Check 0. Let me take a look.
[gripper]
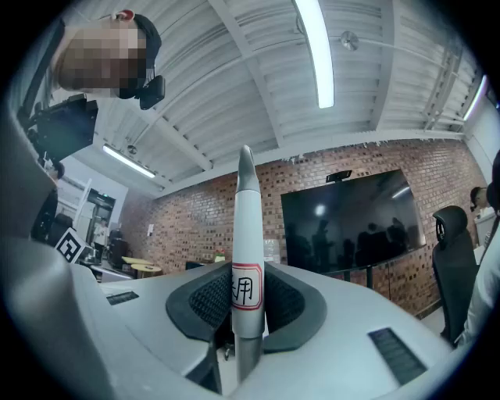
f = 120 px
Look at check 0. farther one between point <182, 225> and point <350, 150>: point <182, 225>
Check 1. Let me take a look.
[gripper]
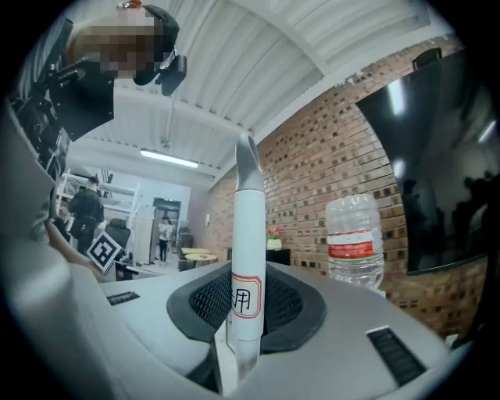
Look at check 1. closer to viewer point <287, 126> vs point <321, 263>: point <321, 263>
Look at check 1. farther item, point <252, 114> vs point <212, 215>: point <212, 215>
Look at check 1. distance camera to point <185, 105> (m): 1.55
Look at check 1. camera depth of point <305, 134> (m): 1.12
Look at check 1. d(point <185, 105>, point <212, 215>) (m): 2.66
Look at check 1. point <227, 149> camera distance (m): 2.83
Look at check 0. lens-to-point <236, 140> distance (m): 2.16
